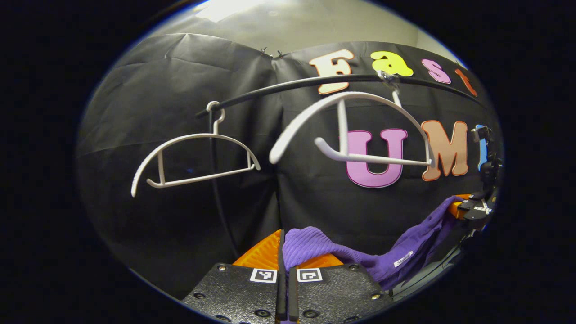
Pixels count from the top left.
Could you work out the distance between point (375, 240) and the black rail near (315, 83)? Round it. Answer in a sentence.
They're about 28 inches apart.
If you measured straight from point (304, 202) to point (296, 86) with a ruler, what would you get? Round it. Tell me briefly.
approx 24 inches
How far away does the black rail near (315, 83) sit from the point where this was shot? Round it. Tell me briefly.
Roughly 8 inches.
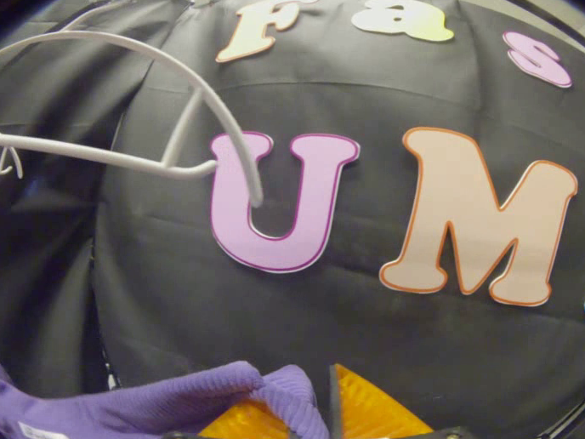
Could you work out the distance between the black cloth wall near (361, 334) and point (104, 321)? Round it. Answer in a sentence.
They're about 25 inches apart.
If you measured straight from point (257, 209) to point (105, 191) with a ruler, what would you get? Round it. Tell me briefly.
approx 17 inches
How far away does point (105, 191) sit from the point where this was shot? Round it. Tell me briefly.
Roughly 22 inches.
